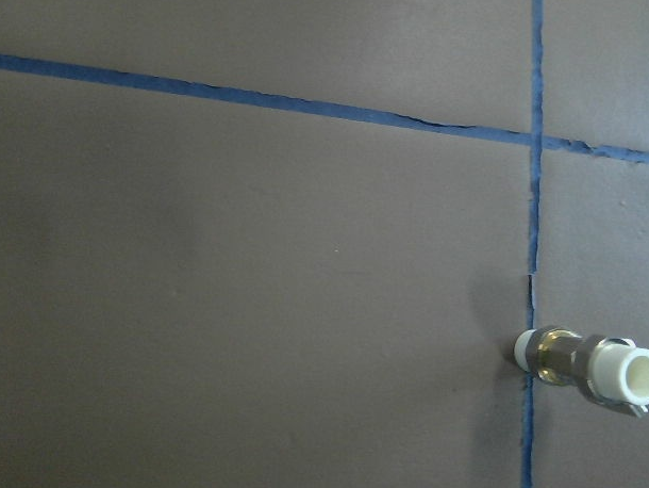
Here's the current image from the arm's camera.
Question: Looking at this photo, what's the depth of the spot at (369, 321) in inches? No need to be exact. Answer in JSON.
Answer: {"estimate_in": 14}

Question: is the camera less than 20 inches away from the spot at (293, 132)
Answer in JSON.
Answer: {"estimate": true}

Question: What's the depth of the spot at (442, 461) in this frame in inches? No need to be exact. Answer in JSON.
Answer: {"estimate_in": 14}

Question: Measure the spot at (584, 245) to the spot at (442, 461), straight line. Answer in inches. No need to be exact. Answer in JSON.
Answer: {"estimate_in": 8}

